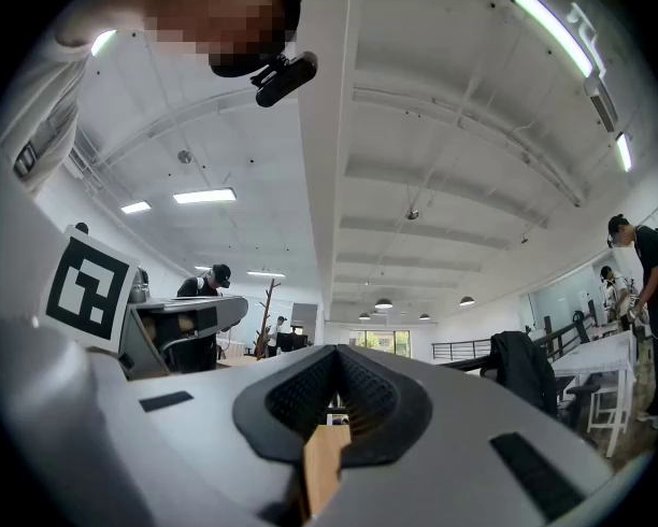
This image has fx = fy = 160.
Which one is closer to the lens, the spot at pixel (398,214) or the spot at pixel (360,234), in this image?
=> the spot at pixel (398,214)
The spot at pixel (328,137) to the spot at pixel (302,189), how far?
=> 2.35 m
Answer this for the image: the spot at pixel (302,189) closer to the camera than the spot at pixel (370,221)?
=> yep
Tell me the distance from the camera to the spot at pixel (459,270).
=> 4.75 m
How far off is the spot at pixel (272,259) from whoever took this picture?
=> 5.74 m
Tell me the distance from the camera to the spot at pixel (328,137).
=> 0.78 m
